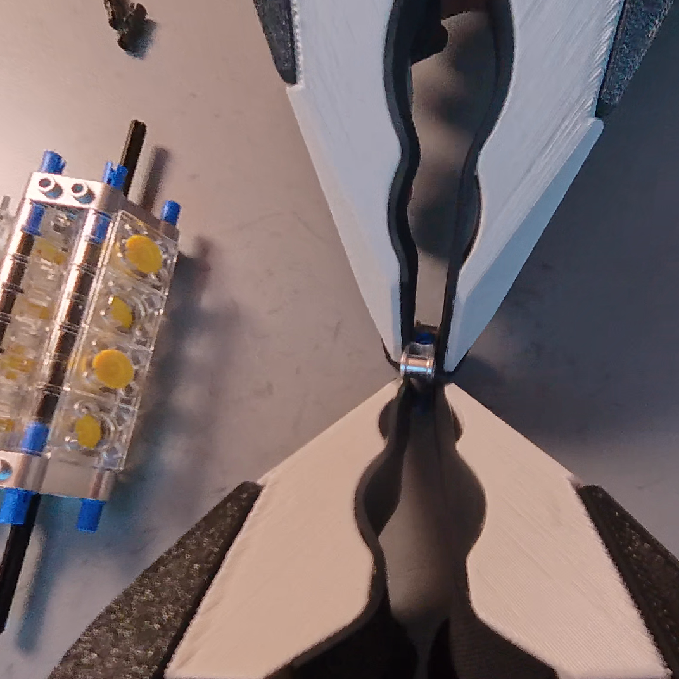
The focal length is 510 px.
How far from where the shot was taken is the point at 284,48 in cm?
11.7

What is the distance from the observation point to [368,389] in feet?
0.508

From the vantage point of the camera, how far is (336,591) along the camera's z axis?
70 mm

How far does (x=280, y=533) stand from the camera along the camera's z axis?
0.273 ft

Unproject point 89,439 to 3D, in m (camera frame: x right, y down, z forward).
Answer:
(-0.059, 0.027, 0.133)

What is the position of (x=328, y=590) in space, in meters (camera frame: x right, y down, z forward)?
(-0.002, 0.037, 0.071)

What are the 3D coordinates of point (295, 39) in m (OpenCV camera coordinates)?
(-0.006, -0.056, 0.116)

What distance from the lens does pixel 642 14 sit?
98 millimetres

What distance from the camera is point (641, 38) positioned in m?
0.099

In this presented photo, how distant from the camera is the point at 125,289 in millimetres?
147

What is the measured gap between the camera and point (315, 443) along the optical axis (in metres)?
0.109

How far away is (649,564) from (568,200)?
0.138 metres

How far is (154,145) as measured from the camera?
0.194 metres
